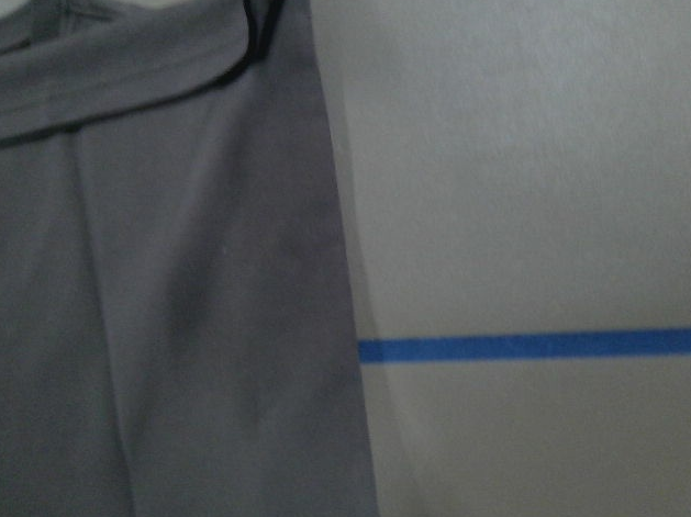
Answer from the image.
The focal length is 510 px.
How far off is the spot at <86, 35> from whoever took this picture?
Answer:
~0.26 metres
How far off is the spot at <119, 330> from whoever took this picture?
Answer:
~0.24 metres
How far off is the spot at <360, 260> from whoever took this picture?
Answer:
~0.21 metres
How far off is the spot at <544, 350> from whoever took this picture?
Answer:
~0.19 metres
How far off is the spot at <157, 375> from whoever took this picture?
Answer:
~0.23 metres
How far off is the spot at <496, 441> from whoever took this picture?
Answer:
~0.19 metres
